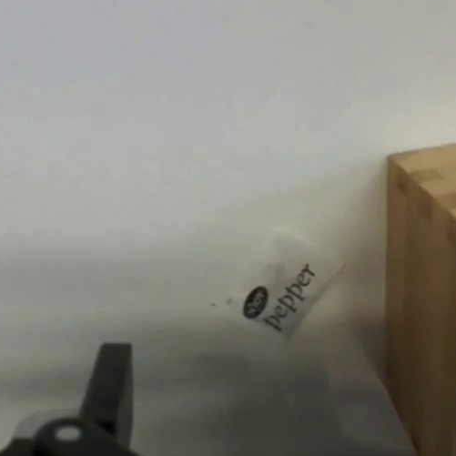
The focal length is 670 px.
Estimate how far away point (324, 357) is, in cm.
23.4
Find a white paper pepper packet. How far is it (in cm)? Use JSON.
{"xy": [289, 269], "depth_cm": 21.8}
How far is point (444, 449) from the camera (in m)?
0.178
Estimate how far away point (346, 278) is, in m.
0.220
